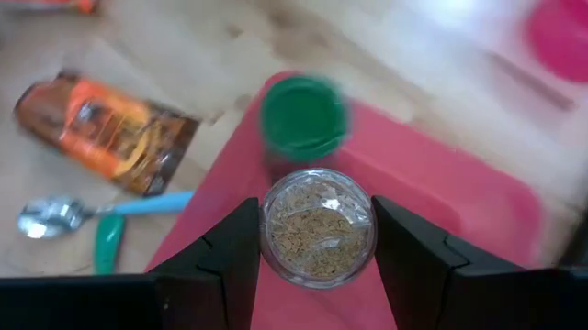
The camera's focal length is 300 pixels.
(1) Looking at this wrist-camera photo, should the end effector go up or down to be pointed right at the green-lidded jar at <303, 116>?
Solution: up
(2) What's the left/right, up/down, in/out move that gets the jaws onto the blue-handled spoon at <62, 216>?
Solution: left 18.9 centimetres, then down 6.5 centimetres, then forward 10.5 centimetres
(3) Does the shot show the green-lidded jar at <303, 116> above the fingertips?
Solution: yes
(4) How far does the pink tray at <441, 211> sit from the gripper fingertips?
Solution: 16.9 centimetres
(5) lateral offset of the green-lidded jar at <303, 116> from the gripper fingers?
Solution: left 0.5 centimetres
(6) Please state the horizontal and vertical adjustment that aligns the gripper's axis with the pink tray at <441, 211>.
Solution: right 10.8 centimetres, then down 6.4 centimetres
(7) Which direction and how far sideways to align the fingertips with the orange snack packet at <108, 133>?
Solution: left 16.1 centimetres
